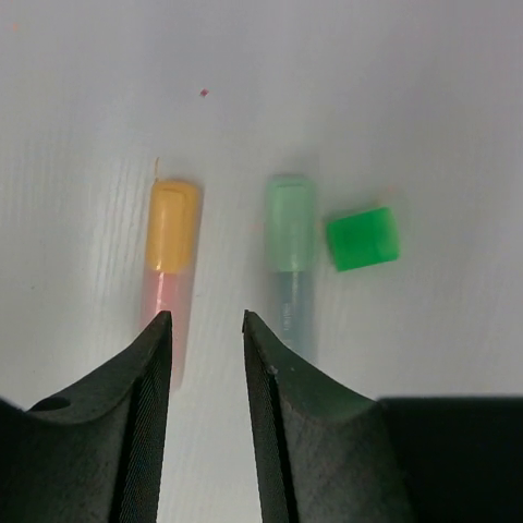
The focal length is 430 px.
Query: Which gripper side, left or right, should face the bright green cap located at (362,240) for a sideways push, as the camera sees it?
Result: Right.
Query: To move the bright green cap located at (362,240) farther from the frame's centre, would a right or left pan of the camera help?
Result: Left.
